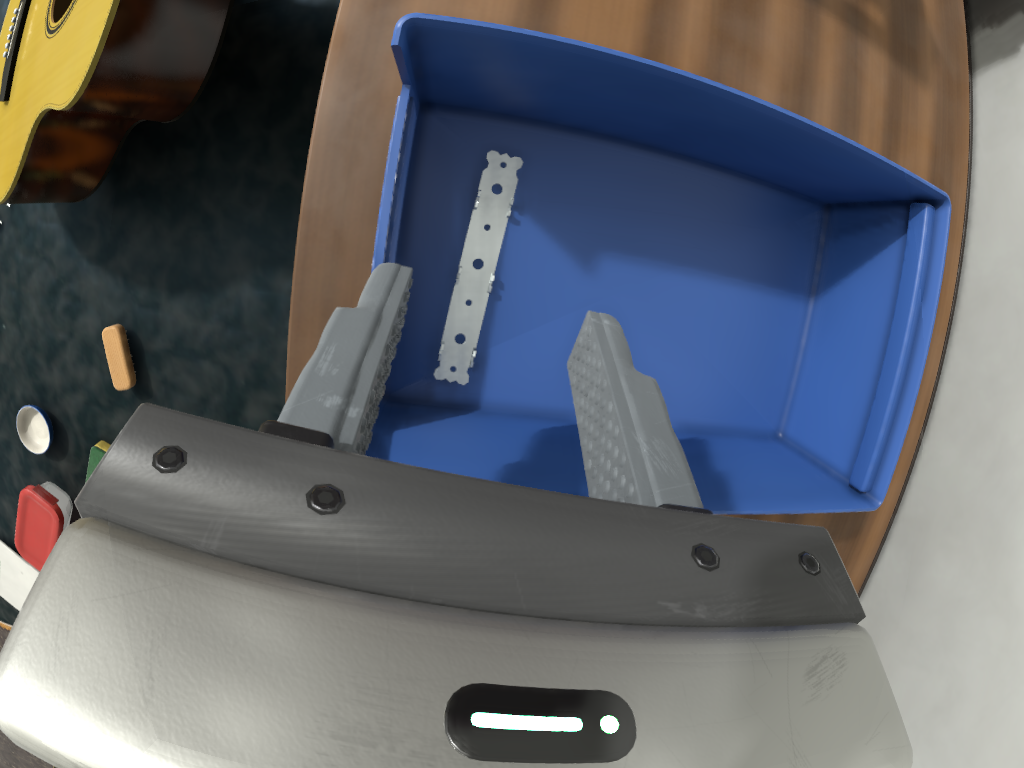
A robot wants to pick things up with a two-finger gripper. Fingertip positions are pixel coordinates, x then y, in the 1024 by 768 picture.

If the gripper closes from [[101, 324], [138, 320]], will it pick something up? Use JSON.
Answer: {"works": false, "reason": "off_balance"}

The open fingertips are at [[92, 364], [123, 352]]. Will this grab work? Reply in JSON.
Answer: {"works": false, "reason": "finger_hits_object"}

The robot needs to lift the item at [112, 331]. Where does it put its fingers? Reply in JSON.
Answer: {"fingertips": [[102, 345], [144, 342]]}

